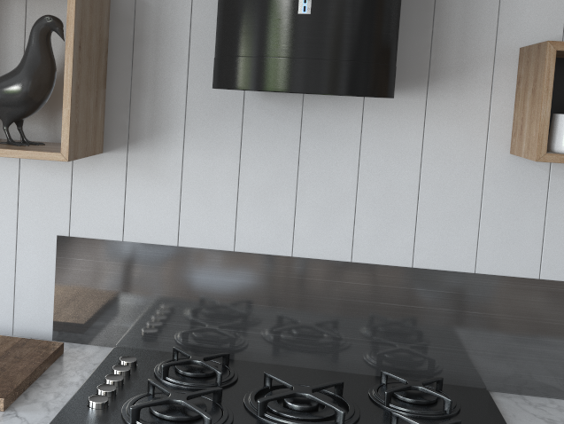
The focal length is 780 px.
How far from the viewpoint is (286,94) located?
6.65 ft

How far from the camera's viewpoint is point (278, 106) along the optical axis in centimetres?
203

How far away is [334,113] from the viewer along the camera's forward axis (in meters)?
2.03

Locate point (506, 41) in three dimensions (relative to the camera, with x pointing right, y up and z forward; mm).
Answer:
(547, 421, 1985)

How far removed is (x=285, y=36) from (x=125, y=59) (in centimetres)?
61

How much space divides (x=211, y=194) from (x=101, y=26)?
0.53 m

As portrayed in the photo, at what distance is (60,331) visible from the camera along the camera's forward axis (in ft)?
7.06

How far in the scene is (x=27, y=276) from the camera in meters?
2.14

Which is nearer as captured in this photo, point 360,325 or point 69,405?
point 69,405

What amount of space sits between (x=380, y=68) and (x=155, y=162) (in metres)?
0.69

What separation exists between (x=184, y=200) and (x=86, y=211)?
0.91 ft

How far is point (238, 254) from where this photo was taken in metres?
2.09

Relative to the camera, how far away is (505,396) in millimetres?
2081

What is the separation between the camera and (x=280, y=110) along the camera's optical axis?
204 cm

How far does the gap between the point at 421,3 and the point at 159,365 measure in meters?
1.12

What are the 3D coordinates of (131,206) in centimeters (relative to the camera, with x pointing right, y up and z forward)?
(-41, 1, 209)

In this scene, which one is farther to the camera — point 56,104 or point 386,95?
point 56,104

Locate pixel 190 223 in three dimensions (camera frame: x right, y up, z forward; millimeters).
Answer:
(-244, -32, 2091)

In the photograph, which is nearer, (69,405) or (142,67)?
(69,405)

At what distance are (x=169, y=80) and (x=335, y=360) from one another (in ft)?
2.81

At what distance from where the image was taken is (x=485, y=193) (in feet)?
6.69
